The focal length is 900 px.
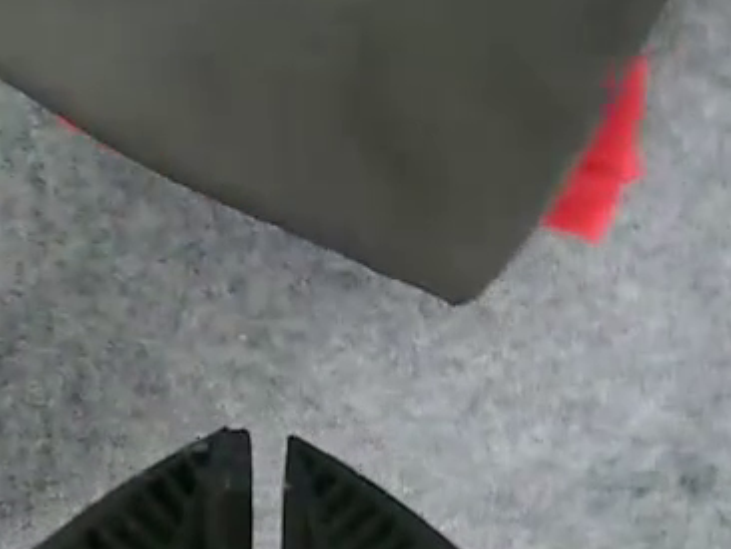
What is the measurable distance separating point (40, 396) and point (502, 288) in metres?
0.14

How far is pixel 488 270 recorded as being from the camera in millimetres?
189

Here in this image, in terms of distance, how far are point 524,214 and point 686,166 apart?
11.3 cm

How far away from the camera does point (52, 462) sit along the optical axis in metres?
0.25

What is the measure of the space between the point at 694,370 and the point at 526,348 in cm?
5.7

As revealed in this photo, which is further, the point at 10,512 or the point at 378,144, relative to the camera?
the point at 10,512

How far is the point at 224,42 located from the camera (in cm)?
17.2

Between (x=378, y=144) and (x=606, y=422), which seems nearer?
(x=378, y=144)

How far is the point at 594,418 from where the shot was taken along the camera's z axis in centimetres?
29.2

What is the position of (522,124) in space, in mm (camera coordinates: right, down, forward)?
(30, -28, 177)

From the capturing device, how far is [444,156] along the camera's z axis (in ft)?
0.59

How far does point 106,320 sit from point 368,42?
0.12m

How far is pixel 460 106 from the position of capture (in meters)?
0.18

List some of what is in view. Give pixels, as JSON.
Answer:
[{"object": "red garment", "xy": [598, 160]}]

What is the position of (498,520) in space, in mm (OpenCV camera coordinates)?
(42, 79, 294)

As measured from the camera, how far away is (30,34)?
17.0 cm

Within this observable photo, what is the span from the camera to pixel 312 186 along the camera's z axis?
18.1 centimetres
